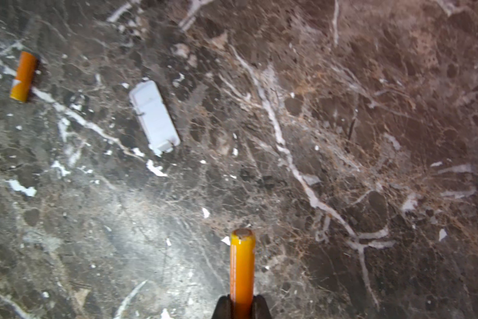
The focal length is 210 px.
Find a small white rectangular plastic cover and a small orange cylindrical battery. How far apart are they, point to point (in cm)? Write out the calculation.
Small white rectangular plastic cover: at (154, 119), depth ≈ 18.1 cm
Small orange cylindrical battery: at (242, 236), depth ≈ 7.9 cm
Offset in the image plane ≈ 10.6 cm
Depth offset = 18.1 − 7.9 = 10.2 cm
Straight-line distance = √(offset in the image plane² + depth offset²) = √(10.6² + 10.2²) = 14.7 cm
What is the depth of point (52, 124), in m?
0.196
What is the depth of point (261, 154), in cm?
17.2
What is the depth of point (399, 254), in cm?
15.7
